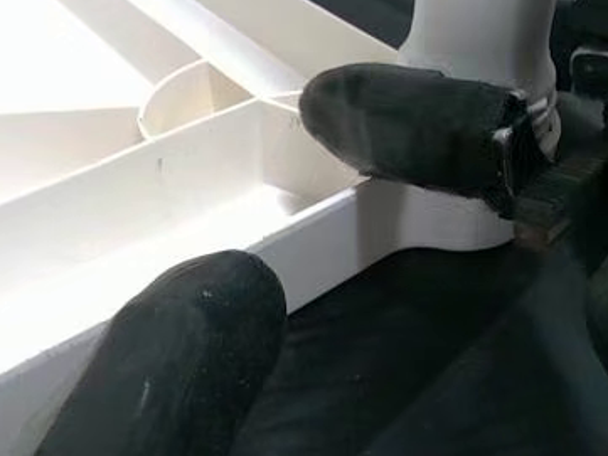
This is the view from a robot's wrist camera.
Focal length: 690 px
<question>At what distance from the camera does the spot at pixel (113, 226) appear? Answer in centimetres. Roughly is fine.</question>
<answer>18</answer>
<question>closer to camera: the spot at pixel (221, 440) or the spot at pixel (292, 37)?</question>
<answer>spot at pixel (221, 440)</answer>
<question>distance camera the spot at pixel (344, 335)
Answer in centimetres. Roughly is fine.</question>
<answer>18</answer>
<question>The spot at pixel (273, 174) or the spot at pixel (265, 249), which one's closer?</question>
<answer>spot at pixel (265, 249)</answer>
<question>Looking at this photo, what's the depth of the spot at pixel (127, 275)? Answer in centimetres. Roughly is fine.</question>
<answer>18</answer>
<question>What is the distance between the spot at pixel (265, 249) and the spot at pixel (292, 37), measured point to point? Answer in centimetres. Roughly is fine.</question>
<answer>12</answer>
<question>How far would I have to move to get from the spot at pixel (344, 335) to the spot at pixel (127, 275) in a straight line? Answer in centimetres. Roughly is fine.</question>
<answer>6</answer>
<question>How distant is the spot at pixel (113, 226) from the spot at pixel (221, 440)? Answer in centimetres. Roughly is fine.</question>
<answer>11</answer>
